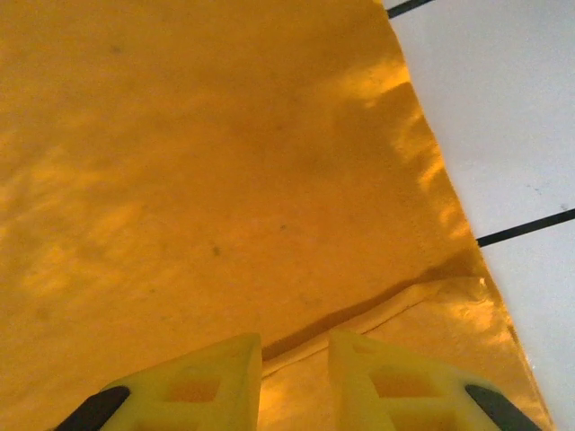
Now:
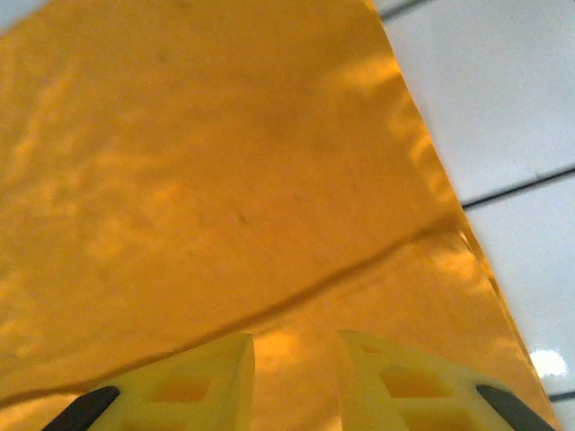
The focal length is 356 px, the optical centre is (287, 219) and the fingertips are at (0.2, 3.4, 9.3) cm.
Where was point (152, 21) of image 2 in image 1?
out of view
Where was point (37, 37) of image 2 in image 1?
out of view
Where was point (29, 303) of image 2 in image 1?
out of view
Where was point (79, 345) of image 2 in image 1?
[13, 397]
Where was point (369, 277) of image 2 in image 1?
[368, 322]
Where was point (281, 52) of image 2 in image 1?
[264, 49]
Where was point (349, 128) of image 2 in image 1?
[346, 147]
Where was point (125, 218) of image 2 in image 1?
[69, 246]
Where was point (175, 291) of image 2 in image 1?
[133, 334]
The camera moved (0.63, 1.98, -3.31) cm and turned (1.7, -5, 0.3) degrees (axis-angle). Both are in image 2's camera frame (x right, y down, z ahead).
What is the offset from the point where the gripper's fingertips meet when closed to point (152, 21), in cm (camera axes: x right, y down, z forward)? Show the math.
Match in image 1: out of view, so can't triangulate
Estimated depth ~ 20.0 cm
Right of the camera ~ -7.7 cm
Down from the camera ~ -11.3 cm
From the fingertips = (right, down, depth) - fingertips = (-7.7, -11.3, 20.0) - (0.2, 3.4, 9.3) = (-7.9, -14.7, 10.7) cm
Between the fingers? no
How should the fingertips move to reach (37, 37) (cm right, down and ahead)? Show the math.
Match in image 1: out of view, so can't triangulate
Estimated depth ~ 22.0 cm
Right of the camera ~ -15.6 cm
Down from the camera ~ -11.4 cm
From the fingertips = (right, down, depth) - fingertips = (-15.6, -11.4, 22.0) - (0.2, 3.4, 9.3) = (-15.8, -14.8, 12.7) cm
Between the fingers? no
